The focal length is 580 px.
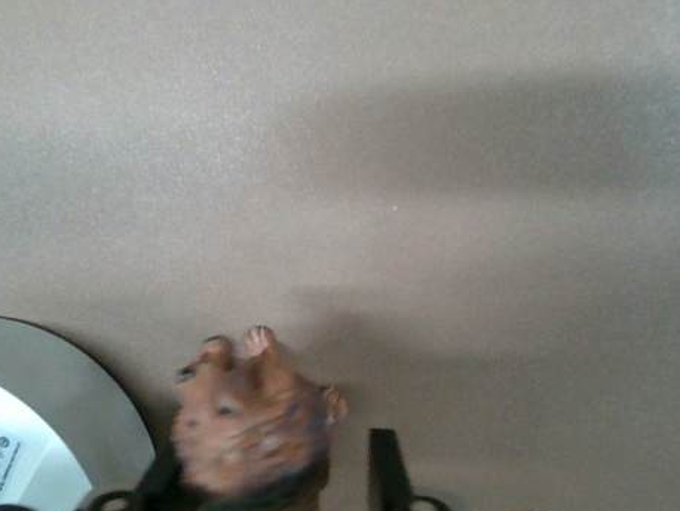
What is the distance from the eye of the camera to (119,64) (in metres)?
0.170

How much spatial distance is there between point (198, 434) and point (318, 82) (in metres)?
0.103

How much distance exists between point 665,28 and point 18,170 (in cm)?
19.3

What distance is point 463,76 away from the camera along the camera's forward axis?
16.3 cm

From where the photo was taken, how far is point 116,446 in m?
0.174

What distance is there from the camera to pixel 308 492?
12.5cm

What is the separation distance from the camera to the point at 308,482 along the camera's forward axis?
4.87 inches

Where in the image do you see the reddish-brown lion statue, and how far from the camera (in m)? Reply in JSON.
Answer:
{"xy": [248, 430], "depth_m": 0.116}

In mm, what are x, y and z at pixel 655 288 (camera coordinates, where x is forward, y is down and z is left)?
(171, 10, -92)

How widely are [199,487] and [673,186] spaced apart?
5.83 inches

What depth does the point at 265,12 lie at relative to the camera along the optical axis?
164mm

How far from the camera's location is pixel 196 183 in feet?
0.574

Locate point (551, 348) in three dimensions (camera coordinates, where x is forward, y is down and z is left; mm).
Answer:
(177, 28, -64)

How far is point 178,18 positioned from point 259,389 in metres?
0.111

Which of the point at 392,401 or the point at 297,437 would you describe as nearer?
the point at 297,437

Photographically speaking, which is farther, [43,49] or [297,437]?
[43,49]

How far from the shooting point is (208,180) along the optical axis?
17.5 centimetres
